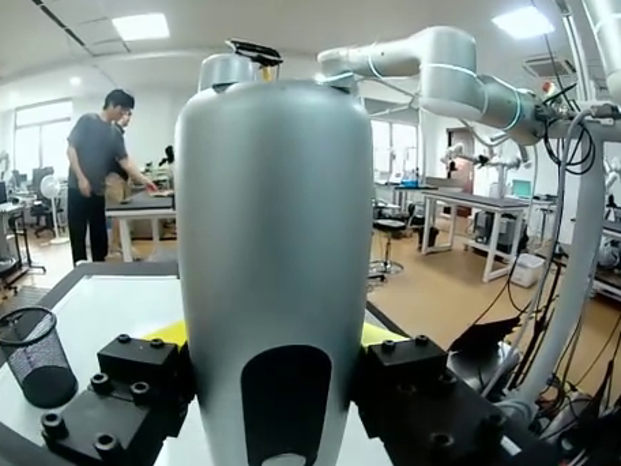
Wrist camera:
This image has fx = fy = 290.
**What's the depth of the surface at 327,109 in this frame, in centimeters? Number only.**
6.5

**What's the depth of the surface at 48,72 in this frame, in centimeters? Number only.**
223.6

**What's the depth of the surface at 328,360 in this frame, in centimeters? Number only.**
7.2

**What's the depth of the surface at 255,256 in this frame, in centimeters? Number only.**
6.5

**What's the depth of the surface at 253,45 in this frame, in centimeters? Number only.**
137.7

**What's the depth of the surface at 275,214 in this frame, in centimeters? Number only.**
6.4

